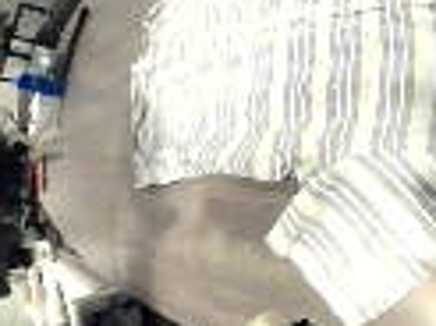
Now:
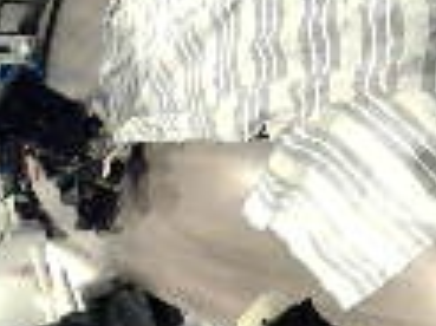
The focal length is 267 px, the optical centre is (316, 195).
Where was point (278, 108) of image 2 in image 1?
[306, 154]
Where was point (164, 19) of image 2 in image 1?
[199, 55]
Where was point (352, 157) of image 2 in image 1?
[365, 201]
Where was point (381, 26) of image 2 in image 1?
[396, 89]
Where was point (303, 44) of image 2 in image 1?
[330, 96]
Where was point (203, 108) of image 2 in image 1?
[231, 145]
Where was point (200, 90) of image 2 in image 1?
[230, 128]
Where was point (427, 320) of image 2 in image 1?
out of view
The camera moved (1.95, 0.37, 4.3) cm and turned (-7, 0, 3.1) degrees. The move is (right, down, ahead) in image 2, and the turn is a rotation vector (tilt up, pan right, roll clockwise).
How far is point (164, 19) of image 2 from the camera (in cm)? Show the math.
Same point in image 1: (199, 55)
Lens distortion: too large to triangulate
Depth ≈ 33.2 cm
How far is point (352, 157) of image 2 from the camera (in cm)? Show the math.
Same point in image 1: (365, 201)
Lens distortion: small
Without the rotation = (365, 201) rotated by (7, 0, -3.1) degrees = (365, 166)
Parallax in x = 365 − 352 = 13 px
Pixels from centre = 365 − 316 = 49 px
Depth = (focal length × move right − pixels from centre × move ahead) ÷ parallax = (267 × 1.95 − 49 × 4.3) ÷ 13 = (520.65 − 210.7) ÷ 13 = 309.95 ÷ 13 = 23.8 cm
